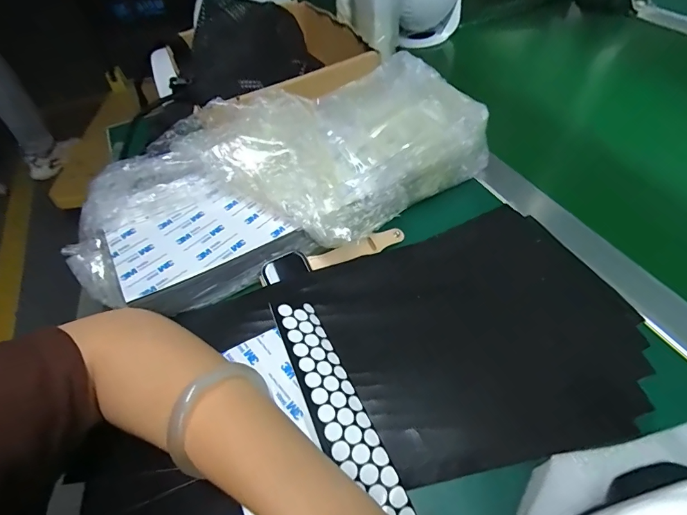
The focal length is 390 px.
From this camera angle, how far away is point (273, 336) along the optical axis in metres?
0.282

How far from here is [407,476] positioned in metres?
0.233

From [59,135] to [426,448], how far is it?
2.232 m

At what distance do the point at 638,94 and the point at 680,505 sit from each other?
33.90 inches

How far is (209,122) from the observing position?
0.359 metres

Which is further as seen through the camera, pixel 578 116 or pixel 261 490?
pixel 578 116

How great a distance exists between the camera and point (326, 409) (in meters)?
0.226

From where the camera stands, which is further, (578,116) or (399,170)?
(578,116)

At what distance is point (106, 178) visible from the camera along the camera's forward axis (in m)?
0.343

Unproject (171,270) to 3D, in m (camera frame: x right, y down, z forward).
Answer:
(-0.135, 0.010, 0.302)

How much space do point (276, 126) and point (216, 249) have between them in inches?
4.91

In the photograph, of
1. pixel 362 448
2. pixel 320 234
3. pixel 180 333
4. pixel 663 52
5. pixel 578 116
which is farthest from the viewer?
pixel 578 116

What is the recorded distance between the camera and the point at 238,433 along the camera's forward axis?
7.92 inches

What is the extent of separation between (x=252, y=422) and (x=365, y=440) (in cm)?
6.4

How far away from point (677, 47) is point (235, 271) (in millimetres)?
821

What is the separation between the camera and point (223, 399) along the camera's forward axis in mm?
208

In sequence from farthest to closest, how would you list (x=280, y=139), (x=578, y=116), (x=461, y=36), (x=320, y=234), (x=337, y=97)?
(x=461, y=36) > (x=578, y=116) > (x=337, y=97) > (x=280, y=139) > (x=320, y=234)

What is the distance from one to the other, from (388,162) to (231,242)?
0.146 metres

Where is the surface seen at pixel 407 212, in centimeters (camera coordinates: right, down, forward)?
(6.1, -4.4, 38.1)

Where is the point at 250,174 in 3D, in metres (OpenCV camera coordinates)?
(-0.081, -0.072, 0.337)

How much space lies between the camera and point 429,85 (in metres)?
0.384

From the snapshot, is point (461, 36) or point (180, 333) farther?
point (461, 36)

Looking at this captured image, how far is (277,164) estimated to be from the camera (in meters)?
0.336
